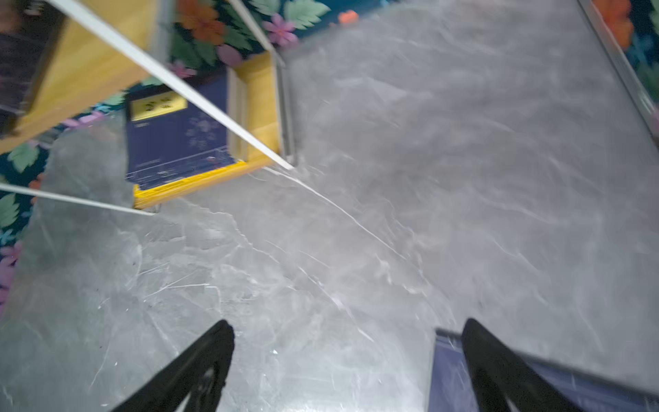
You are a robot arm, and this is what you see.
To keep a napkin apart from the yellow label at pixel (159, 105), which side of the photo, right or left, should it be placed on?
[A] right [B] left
A

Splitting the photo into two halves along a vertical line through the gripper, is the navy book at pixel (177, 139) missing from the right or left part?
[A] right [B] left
A

